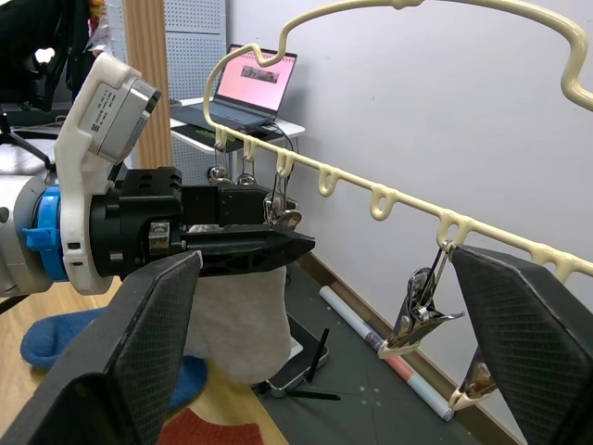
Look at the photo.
Compute the depth difference, the open laptop at pixel (250, 83) minus the surface at (175, 218). Roughly is fine. Tell me briefly.
Answer:
Around 108 centimeters deeper.
Compute the depth difference, the surface at (363, 345) minus the surface at (89, 273). Roughly is fine. Tell me briefly.
Answer:
Around 97 centimeters deeper.
Compute the depth difference, the surface at (347, 324) minus the surface at (57, 260). Roughly is fine. Tell me briefly.
Answer:
Around 103 centimeters deeper.
Compute the depth difference, the surface at (269, 237) minus the surface at (108, 327). Roughly is fine. Tell me briefly.
Answer:
Around 13 centimeters deeper.
Compute the norm of the vector from the surface at (175, 218) to the open laptop at pixel (250, 83). Roughly is fine. Tell me briefly.
Answer:
roughly 118 centimeters
Any idea how far the surface at (57, 260) is from the surface at (108, 327)? Roughly is fine. Answer in a sentence.
Answer:
They're about 13 centimeters apart.
